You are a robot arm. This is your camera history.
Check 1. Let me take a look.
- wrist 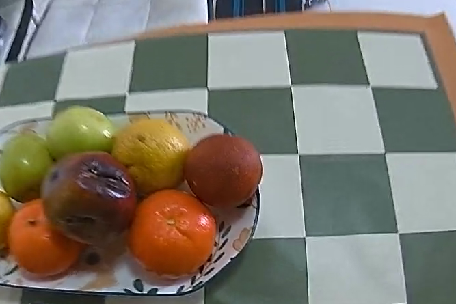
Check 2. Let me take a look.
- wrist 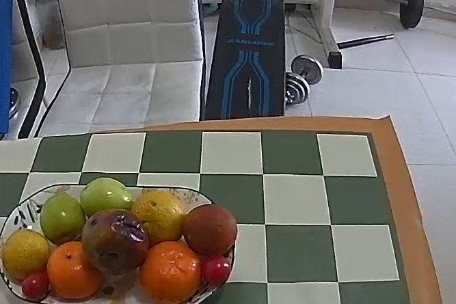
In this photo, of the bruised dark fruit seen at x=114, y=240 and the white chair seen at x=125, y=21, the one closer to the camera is the bruised dark fruit.
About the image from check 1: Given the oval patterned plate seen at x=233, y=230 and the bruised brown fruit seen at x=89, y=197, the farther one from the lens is the oval patterned plate.
